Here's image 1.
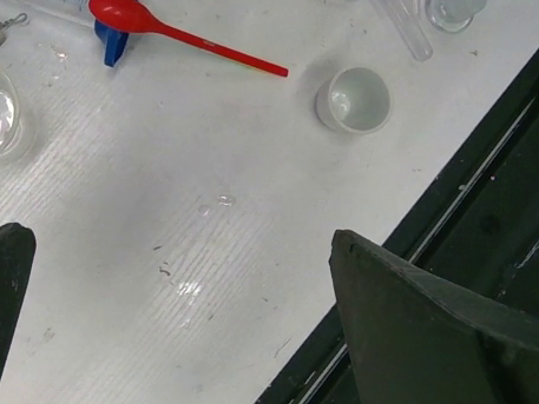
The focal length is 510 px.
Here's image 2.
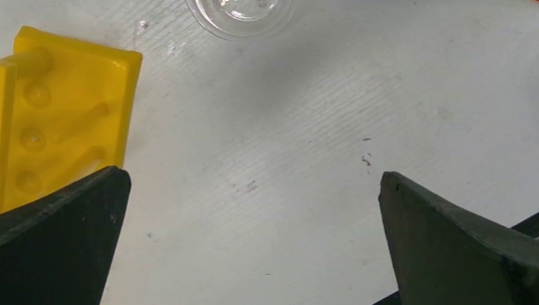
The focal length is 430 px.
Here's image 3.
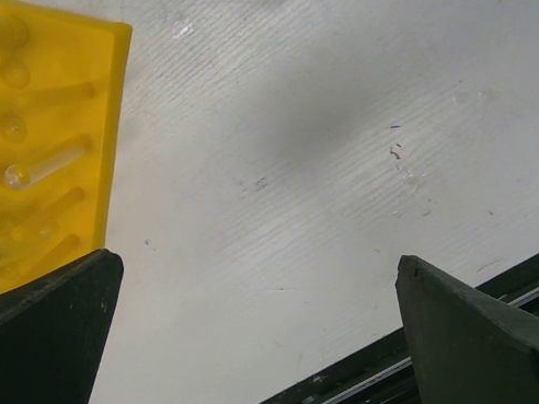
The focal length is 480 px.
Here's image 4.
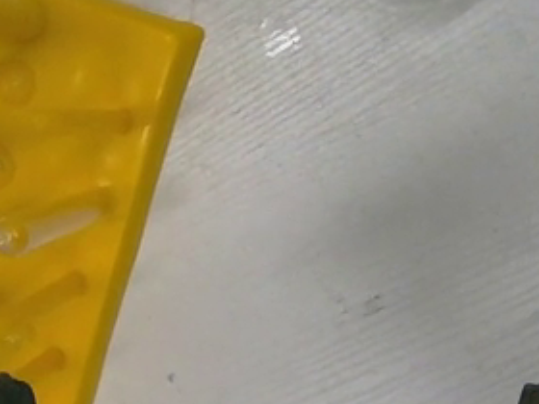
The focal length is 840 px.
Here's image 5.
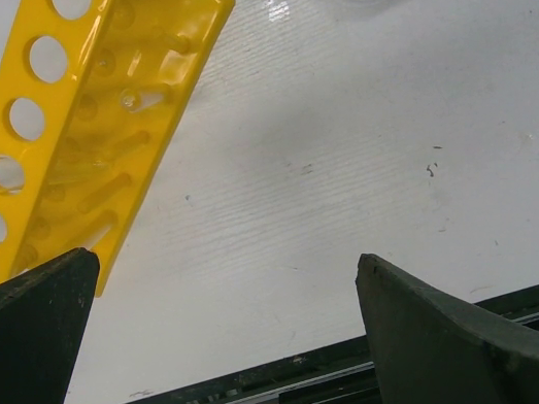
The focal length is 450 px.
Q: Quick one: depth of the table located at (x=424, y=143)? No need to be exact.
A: 305 millimeters
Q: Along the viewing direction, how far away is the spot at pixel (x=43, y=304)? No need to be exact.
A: 106 millimeters
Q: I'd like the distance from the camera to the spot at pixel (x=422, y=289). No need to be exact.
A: 109 millimeters
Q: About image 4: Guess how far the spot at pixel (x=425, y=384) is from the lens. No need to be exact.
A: 313 millimeters
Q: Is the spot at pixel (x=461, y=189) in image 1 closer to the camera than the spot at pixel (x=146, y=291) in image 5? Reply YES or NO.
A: NO
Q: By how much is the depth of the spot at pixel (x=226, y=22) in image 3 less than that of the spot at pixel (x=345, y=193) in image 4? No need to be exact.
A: 42 millimeters
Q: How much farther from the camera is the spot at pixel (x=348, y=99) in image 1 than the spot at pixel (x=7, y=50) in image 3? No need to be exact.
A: 99 millimeters
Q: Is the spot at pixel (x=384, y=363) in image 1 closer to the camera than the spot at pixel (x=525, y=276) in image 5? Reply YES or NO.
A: YES
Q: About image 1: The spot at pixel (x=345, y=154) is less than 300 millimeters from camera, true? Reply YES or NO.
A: NO
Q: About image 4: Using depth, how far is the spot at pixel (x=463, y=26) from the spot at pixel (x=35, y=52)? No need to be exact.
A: 151 millimeters
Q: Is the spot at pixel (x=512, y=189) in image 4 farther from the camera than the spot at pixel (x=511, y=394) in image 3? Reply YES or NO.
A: YES
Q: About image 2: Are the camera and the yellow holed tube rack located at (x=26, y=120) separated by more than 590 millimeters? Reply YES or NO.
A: NO
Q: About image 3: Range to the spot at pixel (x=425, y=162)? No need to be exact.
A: 286 millimeters
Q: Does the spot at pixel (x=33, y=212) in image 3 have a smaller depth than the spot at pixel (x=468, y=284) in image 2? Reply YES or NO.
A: NO
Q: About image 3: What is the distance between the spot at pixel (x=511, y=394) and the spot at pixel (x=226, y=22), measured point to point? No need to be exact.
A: 241 millimeters
